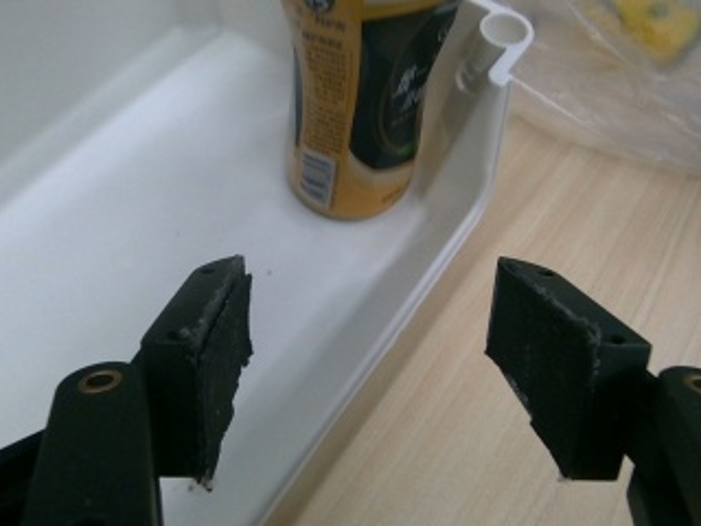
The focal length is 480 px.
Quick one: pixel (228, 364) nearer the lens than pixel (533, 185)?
Yes.

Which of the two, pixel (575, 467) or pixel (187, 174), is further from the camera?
The more distant is pixel (187, 174).

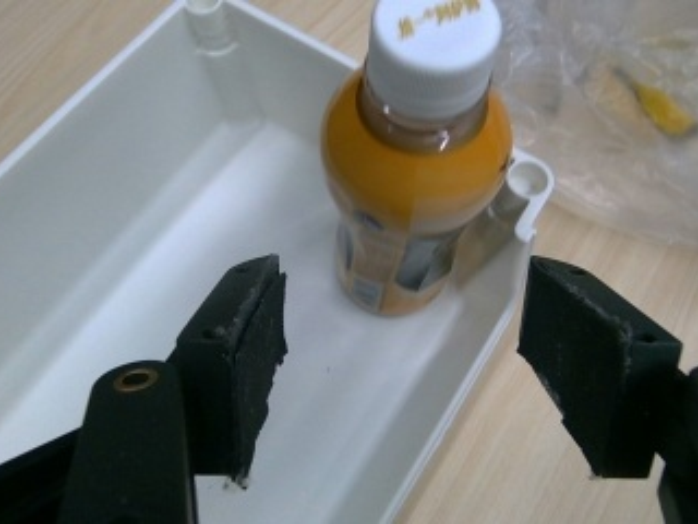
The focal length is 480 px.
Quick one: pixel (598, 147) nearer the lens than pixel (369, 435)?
No.

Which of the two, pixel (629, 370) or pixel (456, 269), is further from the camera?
The more distant is pixel (456, 269).

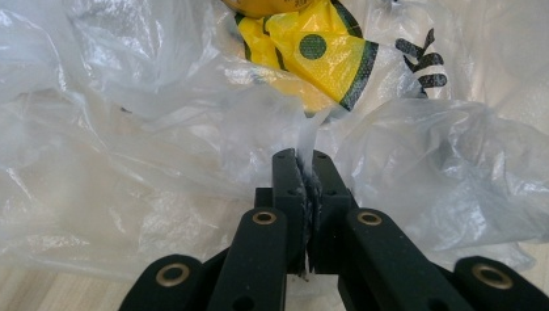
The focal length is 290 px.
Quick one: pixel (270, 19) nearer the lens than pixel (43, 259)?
No.

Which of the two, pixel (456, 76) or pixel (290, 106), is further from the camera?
The more distant is pixel (456, 76).

